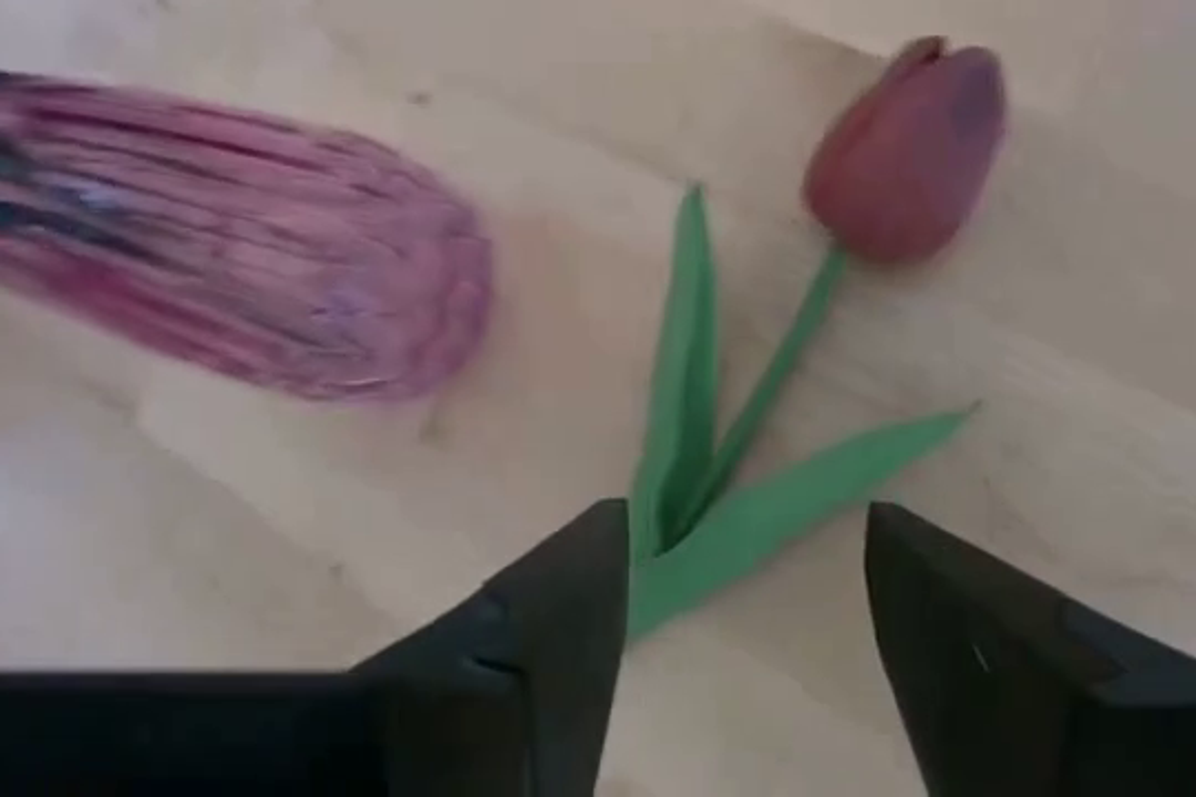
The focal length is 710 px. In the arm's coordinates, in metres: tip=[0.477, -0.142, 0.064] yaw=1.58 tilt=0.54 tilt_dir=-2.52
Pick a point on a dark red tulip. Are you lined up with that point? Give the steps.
Dark red tulip: pixel (904, 151)
Spot straight below the gripper: (806, 505)
Offset right in the image ≈ 0.024 m
Offset up in the image ≈ 0.068 m
Image right, in the arm's axes = (cos(yaw), sin(yaw)) = (cos(1.58), sin(1.58)) = (-0.009, 1.000)
Image up, in the arm's axes = (-sin(yaw), cos(yaw)) = (-1.000, -0.009)
Move = offset right * image right + offset up * image up = 0.024 * (-0.009, 1.000) + 0.068 * (-1.000, -0.009) = (-0.068, 0.023) m
Goal = tip + move = (0.477, -0.142) + (-0.068, 0.023) = (0.409, -0.119) m
Length of the move = sqrt((-0.068)^2 + 0.023^2) = 0.072 m
Lined up (within 0.02 m)? 0.072 >= 0.02, so no
